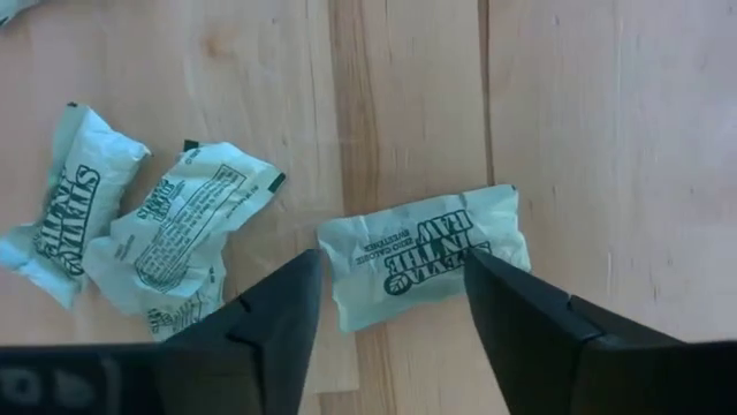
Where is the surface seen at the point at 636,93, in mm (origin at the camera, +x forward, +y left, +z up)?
(109, -80, 33)

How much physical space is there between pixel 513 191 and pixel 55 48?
13.8cm

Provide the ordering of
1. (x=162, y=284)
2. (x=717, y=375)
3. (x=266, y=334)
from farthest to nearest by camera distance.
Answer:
(x=162, y=284) → (x=266, y=334) → (x=717, y=375)

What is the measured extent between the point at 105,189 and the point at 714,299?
18.2cm

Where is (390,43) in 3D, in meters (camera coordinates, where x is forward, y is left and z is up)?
(0.108, -0.007, 0.047)

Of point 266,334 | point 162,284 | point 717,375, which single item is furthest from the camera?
point 162,284

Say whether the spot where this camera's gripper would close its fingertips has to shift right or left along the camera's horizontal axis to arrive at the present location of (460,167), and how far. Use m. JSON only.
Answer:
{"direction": "right", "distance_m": 0.017}

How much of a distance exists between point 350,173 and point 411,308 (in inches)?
1.76

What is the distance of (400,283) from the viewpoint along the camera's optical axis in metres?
0.11

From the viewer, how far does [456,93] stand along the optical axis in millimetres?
109

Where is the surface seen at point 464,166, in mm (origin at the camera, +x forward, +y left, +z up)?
(111, -29, 12)

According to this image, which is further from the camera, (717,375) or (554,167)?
(554,167)

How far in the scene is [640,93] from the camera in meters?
0.11

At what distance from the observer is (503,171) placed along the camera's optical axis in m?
0.11

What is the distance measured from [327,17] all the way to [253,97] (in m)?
0.03

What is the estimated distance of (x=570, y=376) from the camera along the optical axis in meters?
0.06

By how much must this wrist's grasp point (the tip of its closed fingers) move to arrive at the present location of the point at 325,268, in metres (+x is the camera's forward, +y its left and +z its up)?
(0.003, 0.023, 0.000)

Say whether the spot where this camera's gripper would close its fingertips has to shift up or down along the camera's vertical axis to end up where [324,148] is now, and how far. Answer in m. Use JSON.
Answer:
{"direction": "up", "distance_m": 0.036}

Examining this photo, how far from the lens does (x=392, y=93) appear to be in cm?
10.9

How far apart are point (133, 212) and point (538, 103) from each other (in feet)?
0.39

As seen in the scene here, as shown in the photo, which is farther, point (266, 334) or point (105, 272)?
point (105, 272)

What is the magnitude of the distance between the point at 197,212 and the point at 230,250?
1.6 cm

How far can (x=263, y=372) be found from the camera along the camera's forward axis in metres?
0.06

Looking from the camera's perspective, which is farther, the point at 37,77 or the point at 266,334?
the point at 37,77

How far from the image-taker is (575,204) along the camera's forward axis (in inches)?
4.40

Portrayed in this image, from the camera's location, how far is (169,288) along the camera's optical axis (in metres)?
0.10

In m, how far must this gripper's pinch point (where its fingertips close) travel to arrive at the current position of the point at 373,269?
0.009
